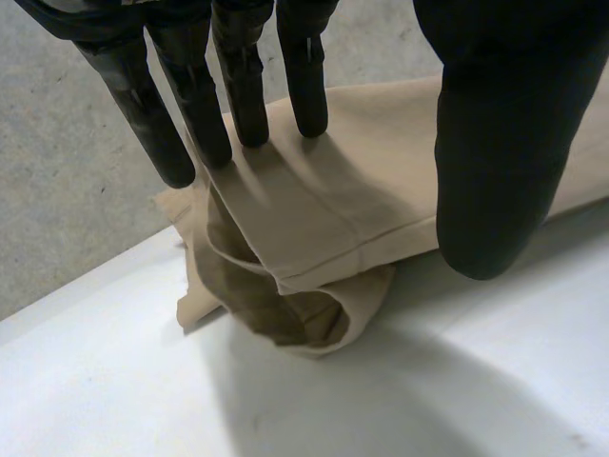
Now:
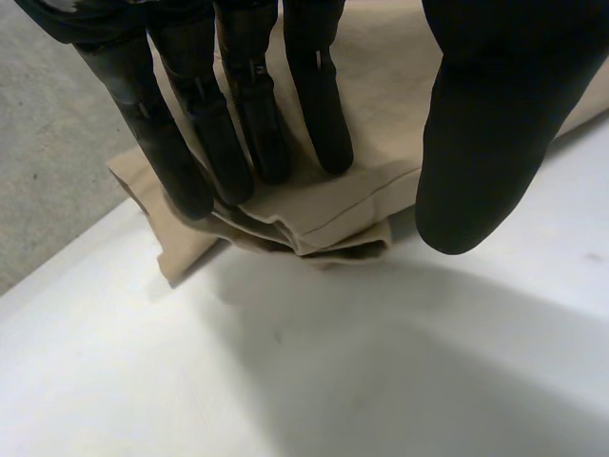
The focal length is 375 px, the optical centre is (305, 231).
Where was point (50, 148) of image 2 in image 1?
[121, 166]
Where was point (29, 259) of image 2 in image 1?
[82, 263]
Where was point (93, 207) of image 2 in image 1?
[147, 224]
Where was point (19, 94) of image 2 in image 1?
[105, 118]
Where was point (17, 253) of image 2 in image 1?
[73, 256]
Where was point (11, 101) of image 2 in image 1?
[97, 123]
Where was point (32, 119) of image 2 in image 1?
[111, 140]
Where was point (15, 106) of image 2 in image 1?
[100, 127]
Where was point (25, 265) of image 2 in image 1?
[78, 267]
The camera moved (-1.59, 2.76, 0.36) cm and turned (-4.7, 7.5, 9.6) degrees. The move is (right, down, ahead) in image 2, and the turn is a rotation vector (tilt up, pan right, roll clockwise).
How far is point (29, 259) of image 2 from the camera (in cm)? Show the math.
Match in image 1: (82, 263)
Lens distortion: small
With the camera's turn undone = (82, 263) rotated by (4.7, -7.5, -9.6) degrees = (19, 278)
Disparity in y = 278 - 259 = 19 px
Pixels from centre = 278 - 231 = 47 px
Depth = (focal length * move down - pixels from centre * move ahead) / disparity = (375 * 2.76 - 47 * 0.36) / 19 = (1035 - 16.92) / 19 = 1018.08 / 19 = 53.6 cm
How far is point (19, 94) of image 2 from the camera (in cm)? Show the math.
Match in image 1: (105, 118)
Lens distortion: small
With the camera's turn undone = (105, 118) rotated by (4.7, -7.5, -9.6) degrees = (9, 116)
Disparity in y = 116 - 94 = 22 px
Pixels from centre = 116 - 231 = -115 px
Depth = (focal length * move down - pixels from centre * move ahead) / disparity = (375 * 2.76 - (-115) * 0.36) / 22 = (1035 - (-41.4)) / 22 = 1076.4 / 22 = 48.9 cm
